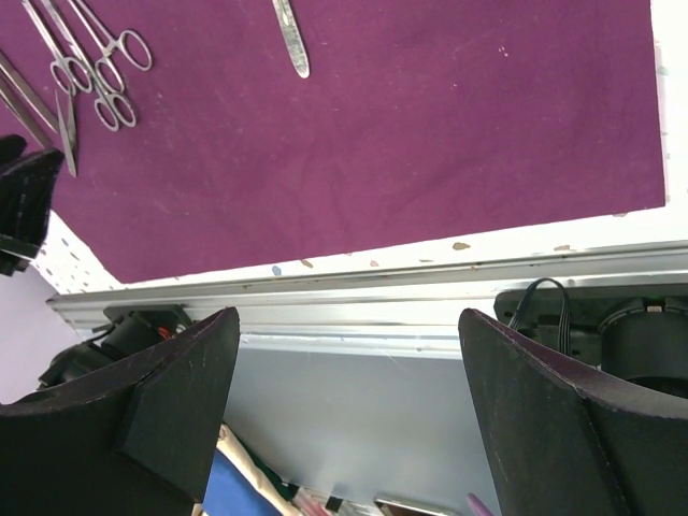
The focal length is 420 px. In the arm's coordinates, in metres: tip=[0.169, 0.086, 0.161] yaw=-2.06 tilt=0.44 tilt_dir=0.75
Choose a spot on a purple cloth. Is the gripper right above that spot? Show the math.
Purple cloth: at (445, 117)
Going straight down, the gripper lands at: (455, 138)
Gap right in the image ≈ -0.007 m
Gap up in the image ≈ 0.011 m
Image right, in the arm's axes = (cos(yaw), sin(yaw)) = (cos(-2.06), sin(-2.06)) = (-0.470, -0.883)
Image up, in the arm's axes = (-sin(yaw), cos(yaw)) = (0.883, -0.470)
Move = gap right × image right + gap up × image up = -0.007 × (-0.470, -0.883) + 0.011 × (0.883, -0.470) = (0.013, 0.001) m
New position = tip + move = (0.169, 0.086) + (0.013, 0.001) = (0.182, 0.087) m
Distance to move = √(0.013² + 0.001²) = 0.013 m
Lined up (within 0.02 m)? 0.013 < 0.02, so yes
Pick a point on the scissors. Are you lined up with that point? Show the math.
Scissors: at (113, 43)
Going straight down, the gripper lands at: (455, 138)
Gap right in the image ≈ -0.260 m
Gap up in the image ≈ 0.027 m
Image right, in the arm's axes = (cos(yaw), sin(yaw)) = (cos(-2.06), sin(-2.06)) = (-0.470, -0.883)
Image up, in the arm's axes = (-sin(yaw), cos(yaw)) = (0.883, -0.470)
Move = gap right × image right + gap up × image up = -0.260 × (-0.470, -0.883) + 0.027 × (0.883, -0.470) = (0.146, 0.217) m
New position = tip + move = (0.169, 0.086) + (0.146, 0.217) = (0.315, 0.303) m
Distance to move = √(0.146² + 0.217²) = 0.262 m
Lined up (within 0.02 m)? 0.262 ≥ 0.02, so no
